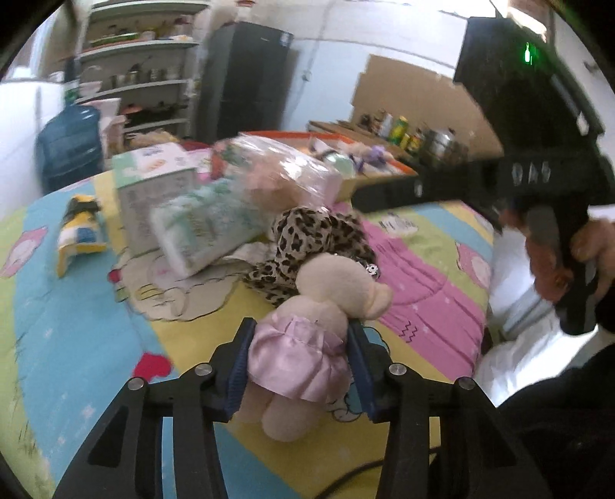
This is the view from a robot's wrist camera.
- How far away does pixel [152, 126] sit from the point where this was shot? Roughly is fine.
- Approx. 1.37 meters.
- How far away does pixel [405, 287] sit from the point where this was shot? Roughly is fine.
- Approx. 0.22 meters.
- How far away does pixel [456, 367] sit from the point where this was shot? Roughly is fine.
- Approx. 0.16 meters.
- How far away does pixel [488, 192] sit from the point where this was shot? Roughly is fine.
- Approx. 0.07 meters.
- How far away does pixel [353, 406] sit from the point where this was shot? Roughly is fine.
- Approx. 0.12 meters.
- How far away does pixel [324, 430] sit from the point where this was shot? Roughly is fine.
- Approx. 0.11 meters.
